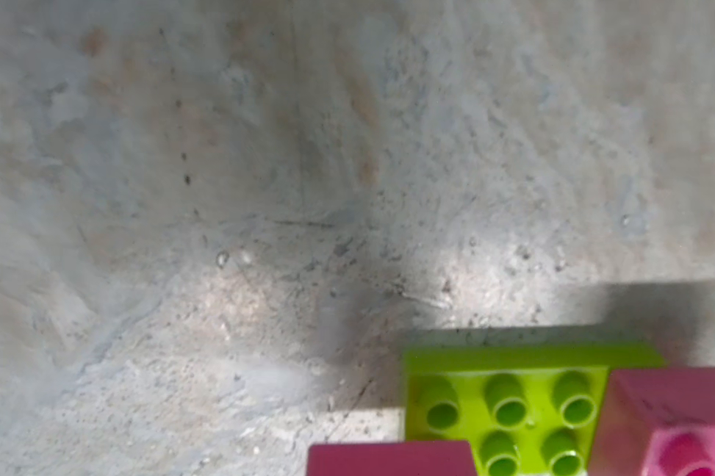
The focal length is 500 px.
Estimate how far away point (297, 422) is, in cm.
13.2
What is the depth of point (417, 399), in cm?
12.1
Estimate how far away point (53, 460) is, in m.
0.130
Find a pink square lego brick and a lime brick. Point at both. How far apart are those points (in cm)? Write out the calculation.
Pink square lego brick: pixel (695, 438), depth ≈ 10.6 cm
Lime brick: pixel (514, 401), depth ≈ 12.1 cm
Difference in the image plane ≈ 3.5 cm
Depth difference = 12.1 − 10.6 = 1.5 cm
Total distance = √(difference in the image plane² + depth difference²) = √(3.5² + 1.5²) = 3.8 cm
